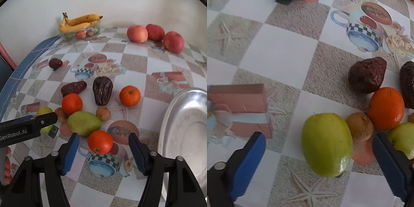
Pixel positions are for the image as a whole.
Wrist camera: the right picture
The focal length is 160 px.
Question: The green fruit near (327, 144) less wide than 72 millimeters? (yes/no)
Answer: Yes

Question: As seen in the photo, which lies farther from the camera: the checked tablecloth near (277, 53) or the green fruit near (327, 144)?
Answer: The checked tablecloth, it's more distant.

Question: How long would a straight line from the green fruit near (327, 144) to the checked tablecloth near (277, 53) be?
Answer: The distance is about 10.1 centimeters.

